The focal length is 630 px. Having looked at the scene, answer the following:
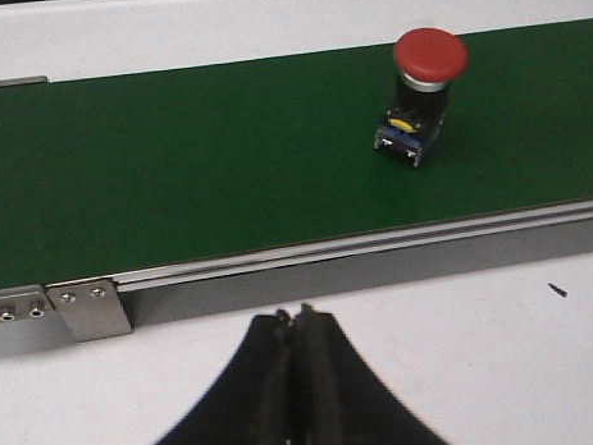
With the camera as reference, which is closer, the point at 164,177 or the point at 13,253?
the point at 13,253

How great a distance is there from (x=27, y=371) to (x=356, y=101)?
263 mm

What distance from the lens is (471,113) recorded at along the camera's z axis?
16.14 inches

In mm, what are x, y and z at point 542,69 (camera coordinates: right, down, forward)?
(168, -105, 435)

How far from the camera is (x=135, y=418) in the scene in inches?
14.42

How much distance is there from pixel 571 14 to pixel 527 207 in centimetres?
29.6

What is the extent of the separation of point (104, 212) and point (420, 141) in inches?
7.29

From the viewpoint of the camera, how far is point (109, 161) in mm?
377

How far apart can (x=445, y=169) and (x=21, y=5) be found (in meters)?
0.402

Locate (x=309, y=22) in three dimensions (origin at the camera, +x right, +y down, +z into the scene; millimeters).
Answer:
(11, -177, 557)

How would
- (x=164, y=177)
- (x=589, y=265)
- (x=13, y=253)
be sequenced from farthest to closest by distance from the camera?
(x=589, y=265), (x=164, y=177), (x=13, y=253)

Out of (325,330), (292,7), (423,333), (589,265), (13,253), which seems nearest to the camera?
(325,330)

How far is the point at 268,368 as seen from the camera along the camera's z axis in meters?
0.090

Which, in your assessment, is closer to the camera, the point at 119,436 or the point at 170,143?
the point at 119,436

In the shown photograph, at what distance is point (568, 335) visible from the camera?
1.334 ft

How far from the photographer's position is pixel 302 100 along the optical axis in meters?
0.412

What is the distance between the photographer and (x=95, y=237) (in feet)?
1.142

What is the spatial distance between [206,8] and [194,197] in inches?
10.43

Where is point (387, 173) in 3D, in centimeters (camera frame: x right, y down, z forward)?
(5.5, -3.0, 38.0)

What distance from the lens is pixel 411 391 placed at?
38.2cm

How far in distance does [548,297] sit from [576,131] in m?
0.110

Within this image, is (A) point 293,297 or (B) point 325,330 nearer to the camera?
(B) point 325,330

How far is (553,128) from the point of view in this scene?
15.98 inches
